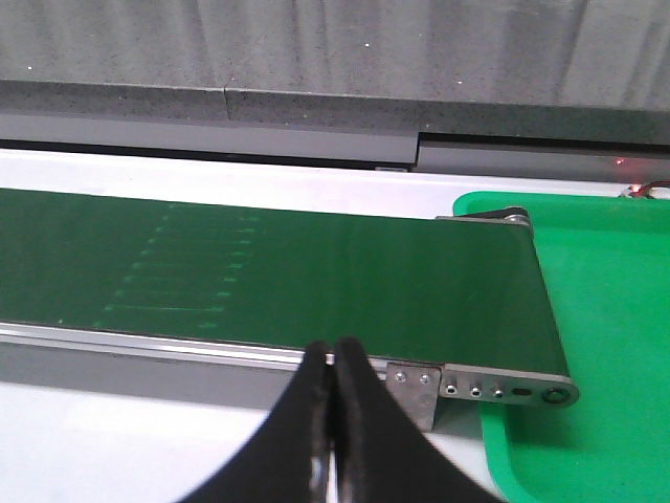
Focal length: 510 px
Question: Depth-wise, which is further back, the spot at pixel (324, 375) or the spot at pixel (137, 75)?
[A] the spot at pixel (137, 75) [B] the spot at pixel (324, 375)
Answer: [A]

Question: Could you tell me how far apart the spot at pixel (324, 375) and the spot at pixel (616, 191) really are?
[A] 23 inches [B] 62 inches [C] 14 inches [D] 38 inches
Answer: [A]

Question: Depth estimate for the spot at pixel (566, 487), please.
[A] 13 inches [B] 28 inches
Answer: [A]

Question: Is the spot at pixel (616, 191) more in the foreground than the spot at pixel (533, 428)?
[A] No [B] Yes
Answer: [A]

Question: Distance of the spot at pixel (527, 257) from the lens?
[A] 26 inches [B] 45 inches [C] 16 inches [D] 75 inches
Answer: [C]

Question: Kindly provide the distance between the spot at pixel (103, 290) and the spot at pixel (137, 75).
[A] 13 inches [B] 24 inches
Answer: [A]

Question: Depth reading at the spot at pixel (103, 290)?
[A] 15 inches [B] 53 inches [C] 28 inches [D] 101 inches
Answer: [A]

